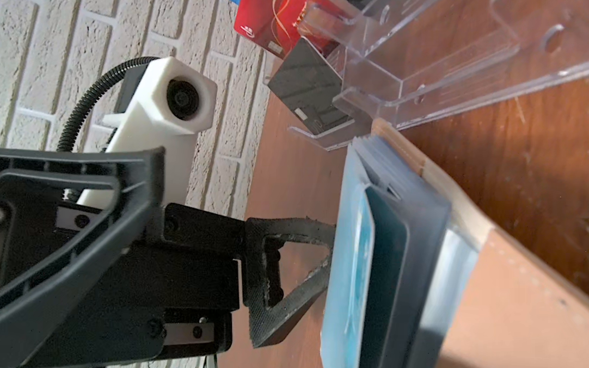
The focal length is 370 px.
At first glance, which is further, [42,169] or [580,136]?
[42,169]

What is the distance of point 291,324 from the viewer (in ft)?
0.634

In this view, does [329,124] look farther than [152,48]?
No

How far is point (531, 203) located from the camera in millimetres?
87

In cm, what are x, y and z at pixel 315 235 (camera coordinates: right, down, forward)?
(1.2, 2.4, 18.4)

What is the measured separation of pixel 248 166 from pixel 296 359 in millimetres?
486

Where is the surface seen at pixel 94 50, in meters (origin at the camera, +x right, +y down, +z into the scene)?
(-0.304, -0.195, 0.634)

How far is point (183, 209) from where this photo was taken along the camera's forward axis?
0.199 meters

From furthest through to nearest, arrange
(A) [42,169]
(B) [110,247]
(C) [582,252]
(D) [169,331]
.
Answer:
(D) [169,331]
(A) [42,169]
(B) [110,247]
(C) [582,252]

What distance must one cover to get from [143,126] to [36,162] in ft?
0.248

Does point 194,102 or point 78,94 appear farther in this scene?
point 78,94

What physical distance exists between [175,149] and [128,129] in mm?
25

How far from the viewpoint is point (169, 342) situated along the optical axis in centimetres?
18.7

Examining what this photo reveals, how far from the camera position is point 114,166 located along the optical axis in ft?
0.373

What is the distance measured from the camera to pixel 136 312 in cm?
16.6

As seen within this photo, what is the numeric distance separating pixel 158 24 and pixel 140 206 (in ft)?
2.086

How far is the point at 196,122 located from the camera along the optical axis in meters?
0.213

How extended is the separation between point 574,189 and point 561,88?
0.085 feet

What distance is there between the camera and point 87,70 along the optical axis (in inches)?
24.90

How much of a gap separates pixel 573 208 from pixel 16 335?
0.498ft

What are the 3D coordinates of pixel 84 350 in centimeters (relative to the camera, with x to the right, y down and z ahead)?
(-7.5, 5.7, 14.7)

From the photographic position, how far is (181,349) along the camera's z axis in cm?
19.2

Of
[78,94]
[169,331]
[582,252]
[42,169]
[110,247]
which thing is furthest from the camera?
[78,94]
